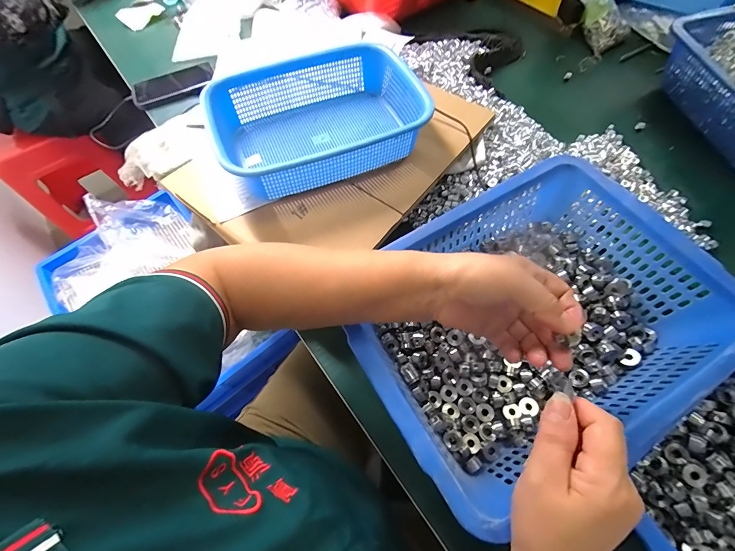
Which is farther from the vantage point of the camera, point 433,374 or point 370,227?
point 370,227

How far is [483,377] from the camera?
0.400 metres

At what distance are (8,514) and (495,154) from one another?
595mm

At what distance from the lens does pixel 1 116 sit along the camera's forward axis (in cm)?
104.0

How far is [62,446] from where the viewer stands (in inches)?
6.26

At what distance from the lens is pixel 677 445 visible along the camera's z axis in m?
0.343

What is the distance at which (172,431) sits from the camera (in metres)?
0.205

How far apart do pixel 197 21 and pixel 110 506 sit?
3.196 ft

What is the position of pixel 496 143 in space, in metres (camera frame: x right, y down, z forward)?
(0.206, -0.210, 0.542)

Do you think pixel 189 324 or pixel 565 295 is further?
pixel 565 295

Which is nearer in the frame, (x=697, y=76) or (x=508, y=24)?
(x=697, y=76)

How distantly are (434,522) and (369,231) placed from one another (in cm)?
33.4

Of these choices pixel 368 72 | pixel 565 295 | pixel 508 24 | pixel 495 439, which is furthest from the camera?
pixel 508 24

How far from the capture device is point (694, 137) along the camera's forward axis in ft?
1.873

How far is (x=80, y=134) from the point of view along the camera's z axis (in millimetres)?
1114

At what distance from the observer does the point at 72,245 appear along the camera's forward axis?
0.961m

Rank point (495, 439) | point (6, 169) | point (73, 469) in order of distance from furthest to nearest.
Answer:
point (6, 169) > point (495, 439) > point (73, 469)

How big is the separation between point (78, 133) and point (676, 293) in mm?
1552

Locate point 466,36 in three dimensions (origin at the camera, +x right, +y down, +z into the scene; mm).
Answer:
(202, -490, 696)

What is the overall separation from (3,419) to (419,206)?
1.566 feet

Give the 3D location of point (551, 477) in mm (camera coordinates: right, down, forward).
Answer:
(122, 133, 225)

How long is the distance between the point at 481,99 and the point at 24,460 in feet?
2.278

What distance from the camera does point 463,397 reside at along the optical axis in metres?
0.396
